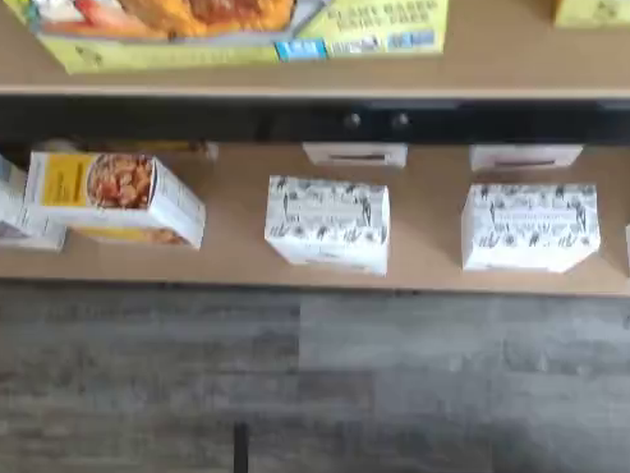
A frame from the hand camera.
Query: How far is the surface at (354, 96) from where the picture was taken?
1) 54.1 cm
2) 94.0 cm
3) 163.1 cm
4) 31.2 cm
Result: 4
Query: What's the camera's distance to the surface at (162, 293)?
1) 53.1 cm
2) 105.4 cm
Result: 2
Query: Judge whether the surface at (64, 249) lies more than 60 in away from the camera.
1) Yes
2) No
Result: 2
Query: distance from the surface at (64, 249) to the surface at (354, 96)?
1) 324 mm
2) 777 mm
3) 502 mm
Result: 2
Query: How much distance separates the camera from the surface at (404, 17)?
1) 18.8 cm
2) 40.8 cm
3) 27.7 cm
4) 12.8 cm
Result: 3
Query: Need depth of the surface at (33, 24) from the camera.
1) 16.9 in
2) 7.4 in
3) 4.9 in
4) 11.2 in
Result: 4
